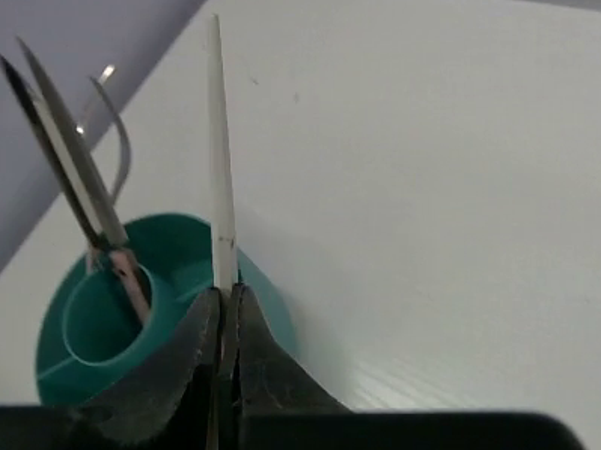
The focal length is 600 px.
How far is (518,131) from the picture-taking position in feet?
1.366

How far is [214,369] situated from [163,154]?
463 millimetres

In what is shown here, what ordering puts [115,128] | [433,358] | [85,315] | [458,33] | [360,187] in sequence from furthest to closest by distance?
[115,128]
[458,33]
[360,187]
[433,358]
[85,315]

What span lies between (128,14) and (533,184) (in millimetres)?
418

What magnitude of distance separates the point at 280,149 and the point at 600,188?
230 mm

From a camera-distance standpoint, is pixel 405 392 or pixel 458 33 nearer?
pixel 405 392

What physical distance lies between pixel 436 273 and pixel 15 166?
0.401 meters

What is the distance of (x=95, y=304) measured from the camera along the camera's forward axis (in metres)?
0.338

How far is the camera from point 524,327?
352 mm

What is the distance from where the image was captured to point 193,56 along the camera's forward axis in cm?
58.5

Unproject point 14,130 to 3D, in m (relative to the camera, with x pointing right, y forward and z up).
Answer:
(-0.267, 0.534, 0.089)

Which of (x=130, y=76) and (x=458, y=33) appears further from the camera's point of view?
(x=130, y=76)

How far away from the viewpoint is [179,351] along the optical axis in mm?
101

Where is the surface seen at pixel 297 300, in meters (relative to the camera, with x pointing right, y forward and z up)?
(-0.003, 0.412, -0.052)

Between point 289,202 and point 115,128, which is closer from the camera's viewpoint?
point 289,202

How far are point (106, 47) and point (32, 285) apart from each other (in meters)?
0.244

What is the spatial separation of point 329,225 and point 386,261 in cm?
5.3

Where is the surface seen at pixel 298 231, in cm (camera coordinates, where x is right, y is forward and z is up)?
(-0.2, 44.1, -0.4)

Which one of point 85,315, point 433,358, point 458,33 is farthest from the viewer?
point 458,33

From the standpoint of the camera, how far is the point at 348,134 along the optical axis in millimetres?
467

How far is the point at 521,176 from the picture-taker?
15.71 inches

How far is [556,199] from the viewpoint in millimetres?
383

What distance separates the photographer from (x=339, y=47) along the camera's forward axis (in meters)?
0.517
